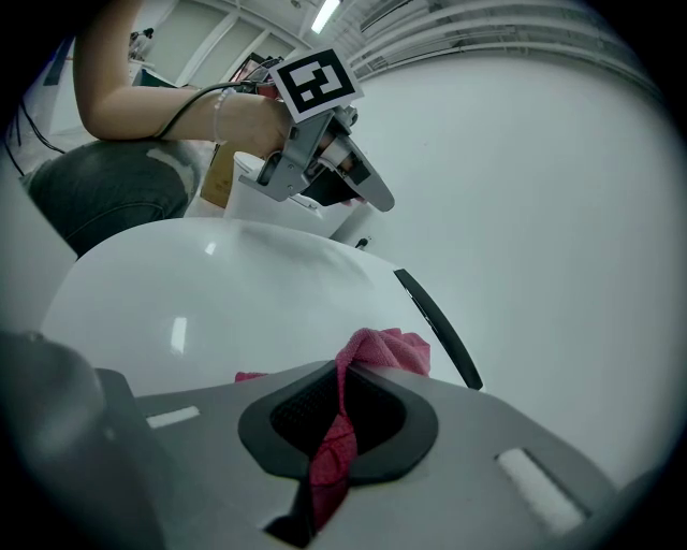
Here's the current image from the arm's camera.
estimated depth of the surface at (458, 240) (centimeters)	48.3
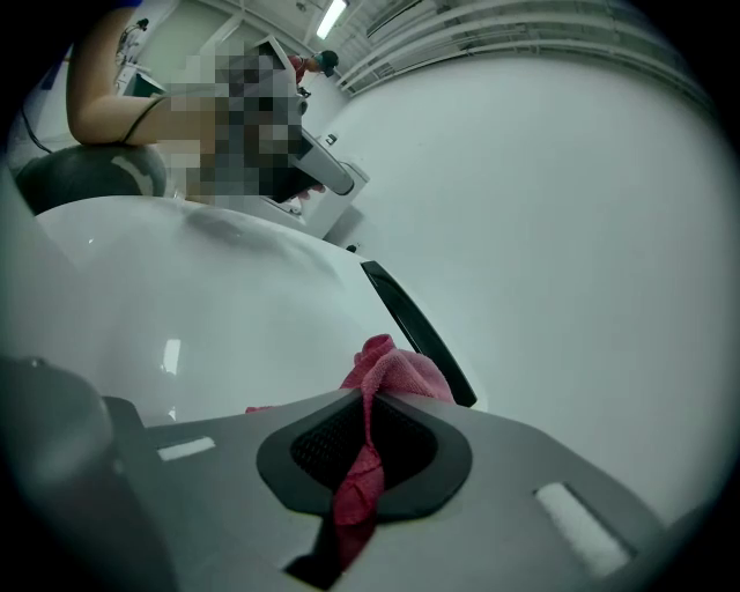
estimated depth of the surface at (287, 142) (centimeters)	11.9
